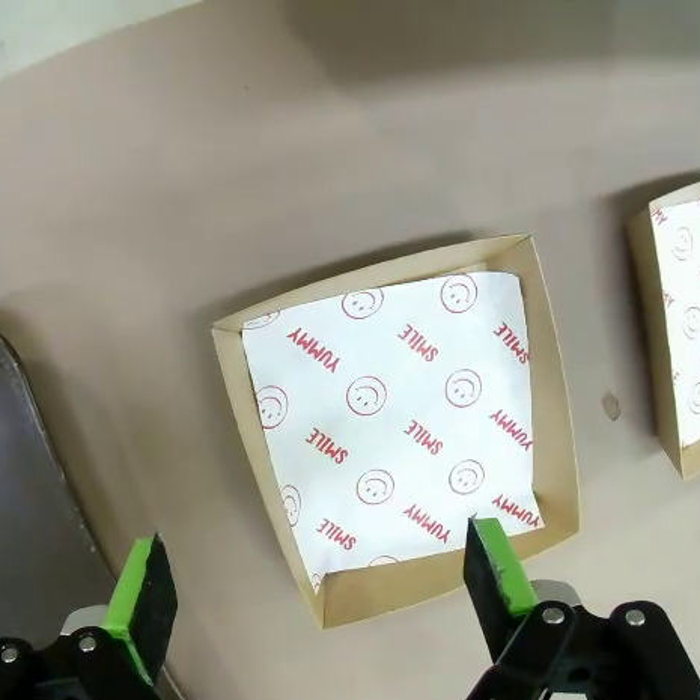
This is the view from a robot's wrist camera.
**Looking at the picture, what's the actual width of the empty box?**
roughly 5 inches

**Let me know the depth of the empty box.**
roughly 10 inches

